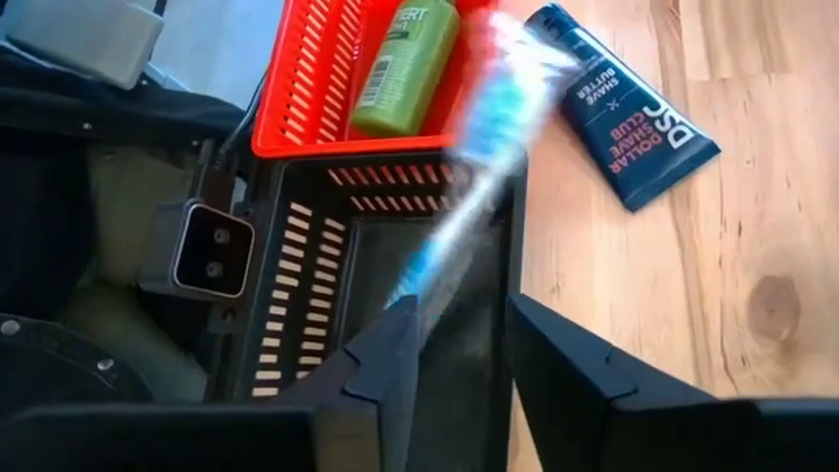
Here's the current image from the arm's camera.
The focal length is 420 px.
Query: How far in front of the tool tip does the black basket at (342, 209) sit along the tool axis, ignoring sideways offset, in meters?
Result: approximately 0.113 m
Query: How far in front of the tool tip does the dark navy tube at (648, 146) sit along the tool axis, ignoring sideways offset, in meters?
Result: approximately 0.095 m
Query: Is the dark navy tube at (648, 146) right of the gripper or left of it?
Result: right
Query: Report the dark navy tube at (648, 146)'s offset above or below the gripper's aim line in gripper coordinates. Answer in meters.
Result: up by 0.026 m
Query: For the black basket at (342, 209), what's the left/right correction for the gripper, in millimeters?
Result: left by 55 mm
